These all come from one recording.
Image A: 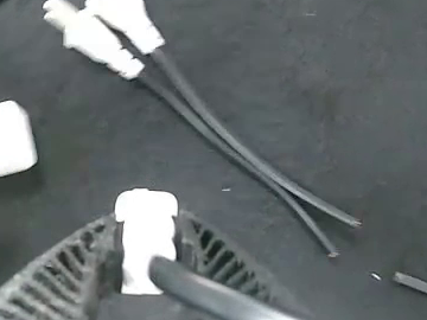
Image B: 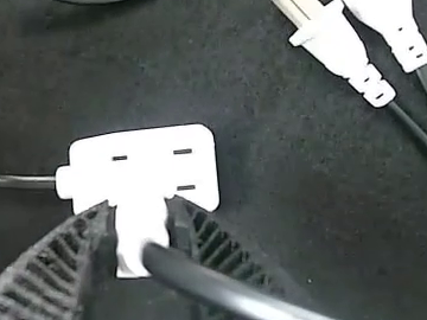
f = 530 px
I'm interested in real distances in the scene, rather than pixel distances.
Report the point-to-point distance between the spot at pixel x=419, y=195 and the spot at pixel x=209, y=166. around 7.2 centimeters
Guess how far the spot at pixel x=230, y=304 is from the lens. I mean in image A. around 9.4 centimeters
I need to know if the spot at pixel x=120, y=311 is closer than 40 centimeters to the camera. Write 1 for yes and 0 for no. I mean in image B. 1
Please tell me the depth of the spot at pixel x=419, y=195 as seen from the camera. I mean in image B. around 18.0 centimeters
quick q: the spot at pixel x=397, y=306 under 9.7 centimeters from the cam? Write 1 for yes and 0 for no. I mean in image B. 0
